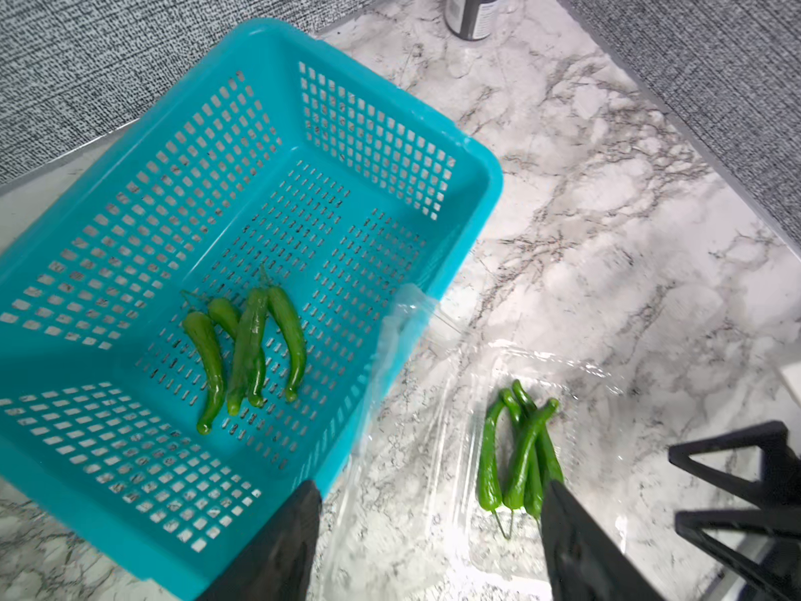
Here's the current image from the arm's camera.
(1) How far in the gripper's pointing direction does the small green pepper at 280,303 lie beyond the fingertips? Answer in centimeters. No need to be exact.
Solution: 21 centimeters
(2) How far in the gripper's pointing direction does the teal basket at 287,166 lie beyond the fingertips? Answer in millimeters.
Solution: 330 millimeters
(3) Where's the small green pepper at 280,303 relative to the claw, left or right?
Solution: left
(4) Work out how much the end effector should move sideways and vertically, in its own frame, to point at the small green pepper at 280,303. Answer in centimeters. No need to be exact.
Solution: left by 13 centimeters / down by 5 centimeters
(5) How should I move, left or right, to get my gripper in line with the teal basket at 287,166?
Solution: left
